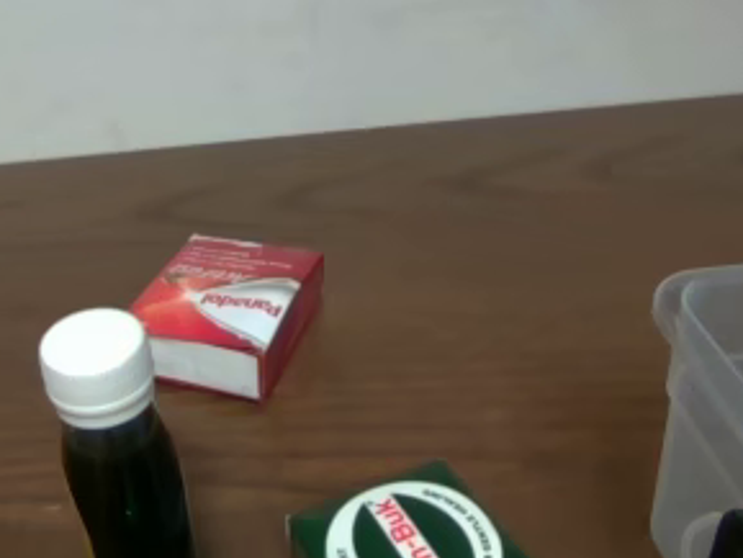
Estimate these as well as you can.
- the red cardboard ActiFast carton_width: 3.1 inches
